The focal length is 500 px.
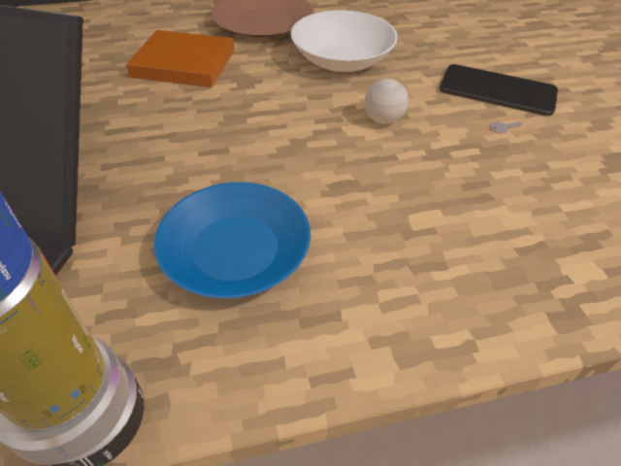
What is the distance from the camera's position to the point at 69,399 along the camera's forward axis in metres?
0.302

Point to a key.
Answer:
[503, 126]

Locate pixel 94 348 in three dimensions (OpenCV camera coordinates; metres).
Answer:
(-0.140, 0.075, 0.322)

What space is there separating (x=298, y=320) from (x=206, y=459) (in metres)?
0.137

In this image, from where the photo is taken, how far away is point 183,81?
0.712 metres

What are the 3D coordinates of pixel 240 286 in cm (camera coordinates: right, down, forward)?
(-6.6, 5.0, 46.3)

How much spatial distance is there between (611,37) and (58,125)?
0.863m

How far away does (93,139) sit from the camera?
2.058 ft

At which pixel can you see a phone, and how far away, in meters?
(500, 89), 0.705 meters

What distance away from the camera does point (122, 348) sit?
43.1 centimetres

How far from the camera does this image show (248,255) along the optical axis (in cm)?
49.8

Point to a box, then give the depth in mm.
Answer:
(181, 58), 723 mm

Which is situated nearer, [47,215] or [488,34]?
[47,215]

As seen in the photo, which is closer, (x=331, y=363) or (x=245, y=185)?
(x=331, y=363)

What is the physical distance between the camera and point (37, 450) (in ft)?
1.018

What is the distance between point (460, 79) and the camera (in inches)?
28.46

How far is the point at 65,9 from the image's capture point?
0.875m

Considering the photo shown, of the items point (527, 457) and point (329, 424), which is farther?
point (527, 457)

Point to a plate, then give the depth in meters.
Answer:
(232, 240), 0.511 meters

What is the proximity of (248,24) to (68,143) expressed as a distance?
47.2 cm

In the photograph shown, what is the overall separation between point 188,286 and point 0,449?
18.4cm
